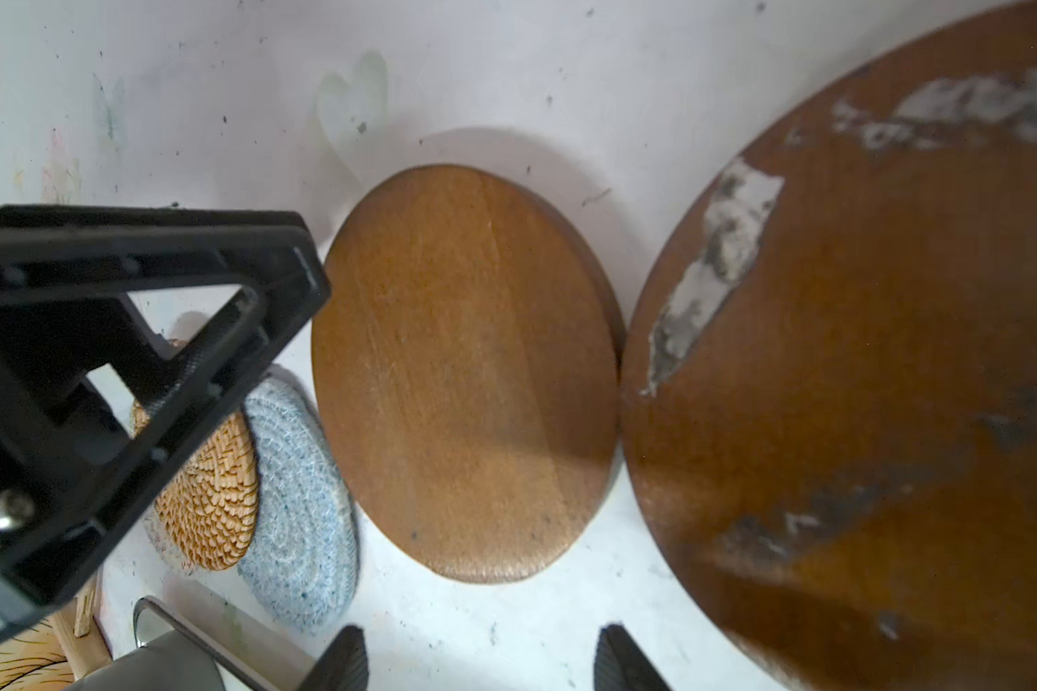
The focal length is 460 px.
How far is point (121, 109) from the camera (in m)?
0.240
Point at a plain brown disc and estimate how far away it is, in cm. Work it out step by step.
Position in the image: (469, 378)
Opposite edges: (451, 579), (480, 170)
Apparent size = √((480 - 451)² + (579 - 170)²) = 410 px
Physical size ≈ 10.7 cm
Distance = focal length · physical size / apparent size = 460 · 10.7 / 410 = 12.0 cm
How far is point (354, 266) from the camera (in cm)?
14.3
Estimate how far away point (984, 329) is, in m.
0.067
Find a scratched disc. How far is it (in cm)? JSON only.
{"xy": [905, 378], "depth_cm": 7.3}
